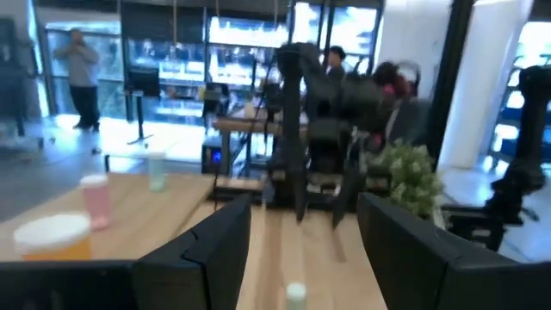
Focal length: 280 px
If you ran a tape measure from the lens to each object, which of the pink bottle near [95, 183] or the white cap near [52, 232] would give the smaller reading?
the white cap
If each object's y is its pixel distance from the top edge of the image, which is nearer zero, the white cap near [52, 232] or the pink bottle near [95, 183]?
the pink bottle
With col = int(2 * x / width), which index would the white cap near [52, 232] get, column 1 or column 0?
column 0
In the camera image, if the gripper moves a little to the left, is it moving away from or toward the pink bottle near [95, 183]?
toward
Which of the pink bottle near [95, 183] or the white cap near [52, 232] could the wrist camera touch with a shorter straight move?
the white cap
